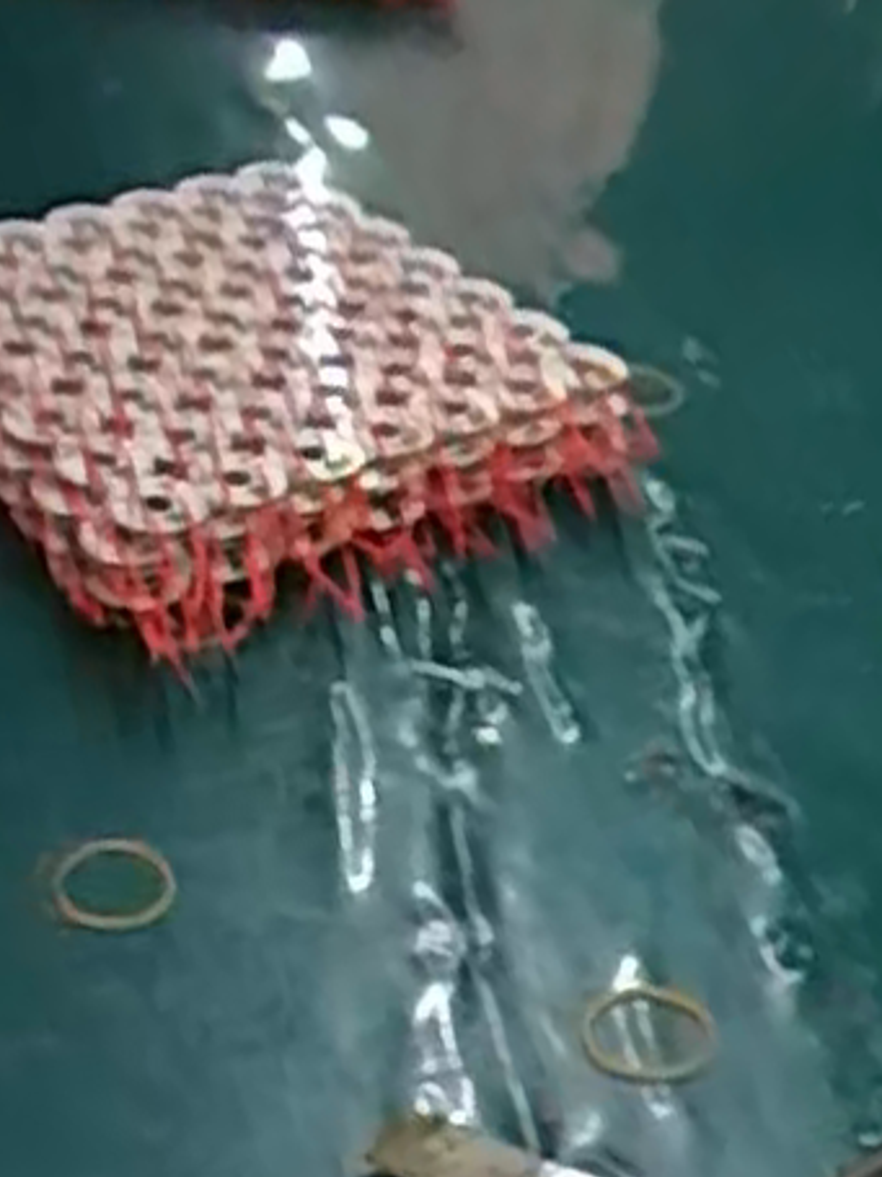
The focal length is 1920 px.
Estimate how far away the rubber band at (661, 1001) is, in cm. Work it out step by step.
Edge pixels: (579, 1033), (715, 1033)
Physical size: about 3.5 cm
Size in pixels = 715 - 579 = 136 px
Distance = focal length * physical size / size in pixels = 1920 * 3.5 / 136 = 49.4 cm
